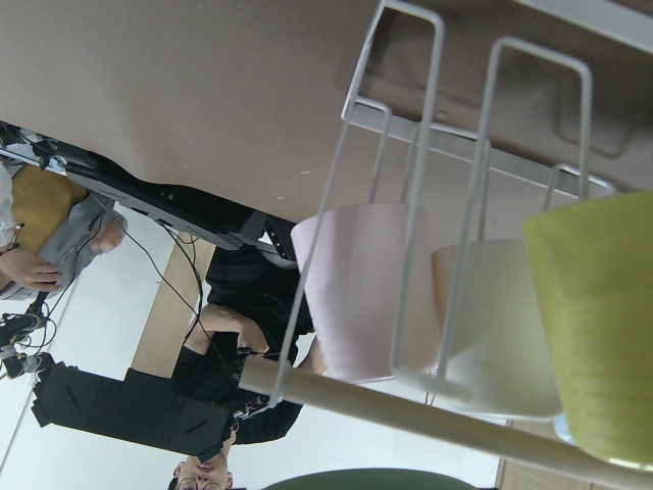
Input: Judging from the image, how far is the cream cup at column 494, row 337 from the brown table at column 172, row 83?
Output: Approximately 272 millimeters
Input: Of the brown table at column 172, row 83 and the wooden rod at column 408, row 408, is the latter farther from the camera? Yes or no?
Output: No
Input: From where this photo was taken, how far away is the cream cup at column 494, row 337?
Output: Approximately 223 millimeters
Input: I need to know which of the spot at pixel column 100, row 188 and the pink cup at column 351, row 297 is farther from the camera.
Output: The spot at pixel column 100, row 188
Input: In this picture, how far from the camera is the spot at pixel column 479, row 347?
Output: Approximately 225 millimeters
